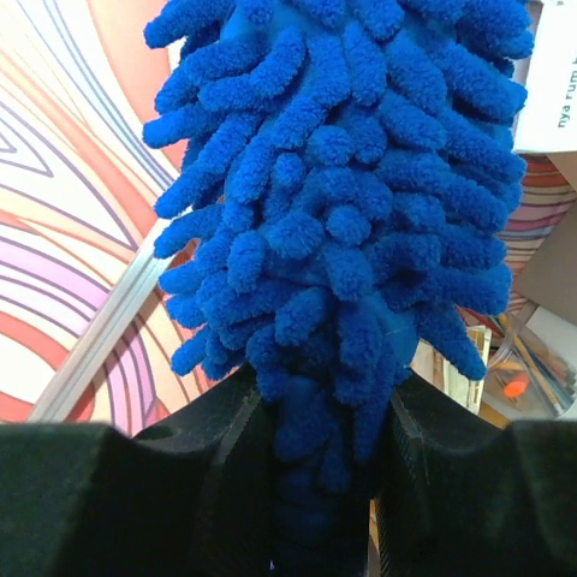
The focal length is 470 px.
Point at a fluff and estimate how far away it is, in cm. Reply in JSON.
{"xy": [345, 191], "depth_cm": 9.2}
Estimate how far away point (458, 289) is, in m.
0.10
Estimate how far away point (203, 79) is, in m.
0.10
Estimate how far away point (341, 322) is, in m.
0.10
